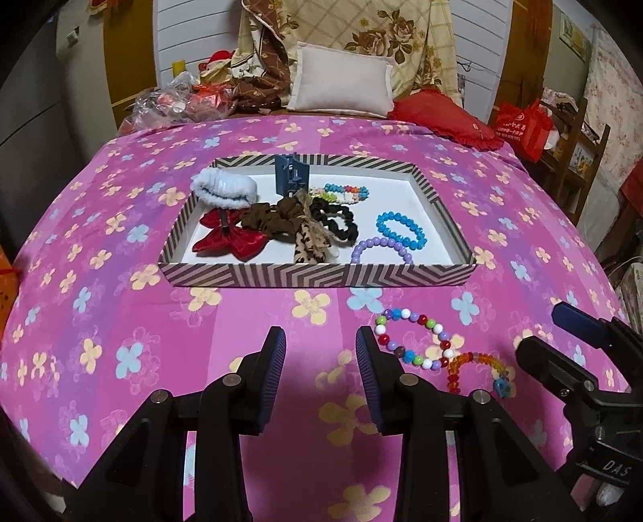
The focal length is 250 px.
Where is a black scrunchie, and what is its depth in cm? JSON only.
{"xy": [318, 205], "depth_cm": 26.9}
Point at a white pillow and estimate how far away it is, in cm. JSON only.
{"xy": [333, 80], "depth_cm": 73.5}
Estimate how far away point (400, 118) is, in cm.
71.8
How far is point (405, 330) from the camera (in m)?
0.216
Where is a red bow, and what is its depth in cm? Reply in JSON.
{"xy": [244, 243], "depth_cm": 25.0}
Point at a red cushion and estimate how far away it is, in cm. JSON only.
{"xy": [432, 109], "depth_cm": 65.9}
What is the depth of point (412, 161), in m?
0.459
